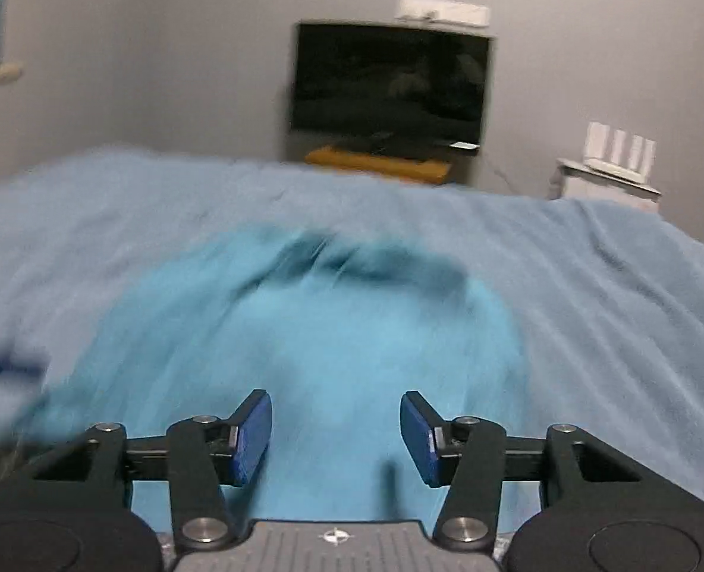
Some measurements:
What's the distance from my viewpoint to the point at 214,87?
203.8cm.
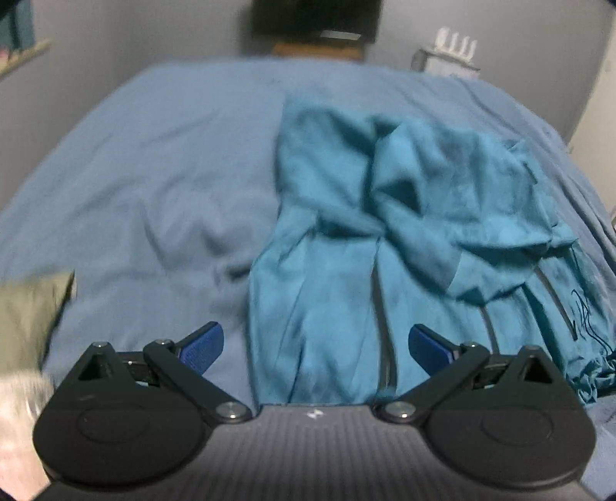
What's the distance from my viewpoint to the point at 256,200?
39.8cm.
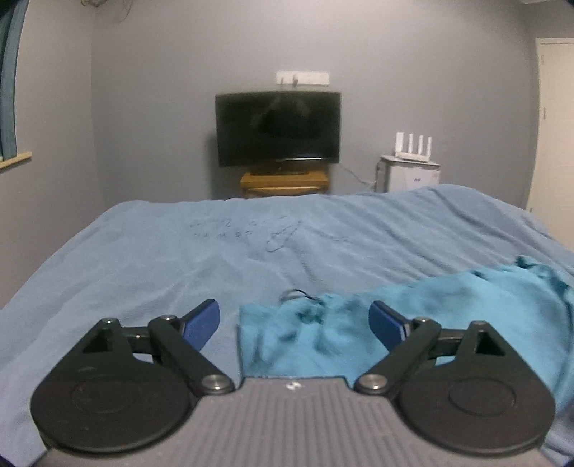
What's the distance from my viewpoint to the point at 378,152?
194.8cm.
